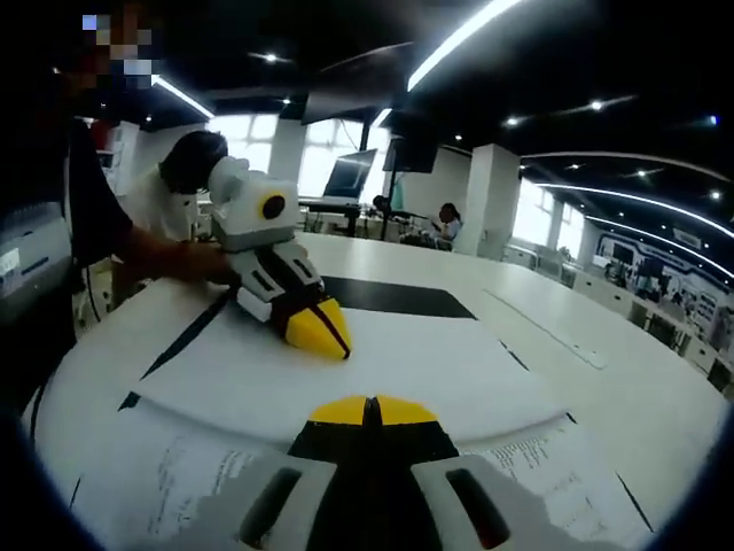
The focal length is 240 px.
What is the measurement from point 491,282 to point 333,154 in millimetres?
4497

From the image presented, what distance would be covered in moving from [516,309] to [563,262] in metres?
2.786

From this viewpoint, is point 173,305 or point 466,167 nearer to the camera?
point 173,305

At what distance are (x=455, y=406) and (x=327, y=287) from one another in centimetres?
23.5

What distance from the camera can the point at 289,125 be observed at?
3.799 metres

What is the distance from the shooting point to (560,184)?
12.506 ft

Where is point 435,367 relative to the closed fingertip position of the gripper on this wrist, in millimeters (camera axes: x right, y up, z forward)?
(41, -14, 61)

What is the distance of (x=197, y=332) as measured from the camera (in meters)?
0.167

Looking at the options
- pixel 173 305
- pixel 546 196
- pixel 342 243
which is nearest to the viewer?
pixel 173 305

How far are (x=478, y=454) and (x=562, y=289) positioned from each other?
83.8 centimetres

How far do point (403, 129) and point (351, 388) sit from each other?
5015 millimetres

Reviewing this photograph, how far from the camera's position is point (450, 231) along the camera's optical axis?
10.365 feet

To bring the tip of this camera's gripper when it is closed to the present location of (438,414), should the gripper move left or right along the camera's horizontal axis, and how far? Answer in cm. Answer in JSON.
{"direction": "right", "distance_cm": 3.1}

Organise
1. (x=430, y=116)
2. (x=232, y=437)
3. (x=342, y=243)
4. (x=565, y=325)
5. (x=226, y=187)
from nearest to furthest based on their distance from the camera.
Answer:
(x=232, y=437), (x=226, y=187), (x=565, y=325), (x=342, y=243), (x=430, y=116)

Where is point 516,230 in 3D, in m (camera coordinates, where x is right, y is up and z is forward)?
(3.054, 1.131, 4.394)

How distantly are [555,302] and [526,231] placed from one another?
5.088 m

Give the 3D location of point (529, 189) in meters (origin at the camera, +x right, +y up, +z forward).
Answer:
(3.464, 2.065, 4.244)

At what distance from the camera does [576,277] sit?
1.925m

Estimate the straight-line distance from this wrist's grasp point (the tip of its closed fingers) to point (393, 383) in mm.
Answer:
38

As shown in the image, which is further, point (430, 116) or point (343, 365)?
point (430, 116)

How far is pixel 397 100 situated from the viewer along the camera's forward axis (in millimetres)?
693

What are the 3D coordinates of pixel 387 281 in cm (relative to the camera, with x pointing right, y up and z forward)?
(2.5, 0.3, 40.0)

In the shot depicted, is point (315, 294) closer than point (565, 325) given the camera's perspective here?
Yes

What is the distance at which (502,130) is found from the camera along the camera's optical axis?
10.113 feet

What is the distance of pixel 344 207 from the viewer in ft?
3.056

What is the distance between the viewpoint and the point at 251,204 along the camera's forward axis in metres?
0.169

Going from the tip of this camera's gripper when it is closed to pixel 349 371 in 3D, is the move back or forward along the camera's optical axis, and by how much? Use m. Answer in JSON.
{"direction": "forward", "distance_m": 0.041}
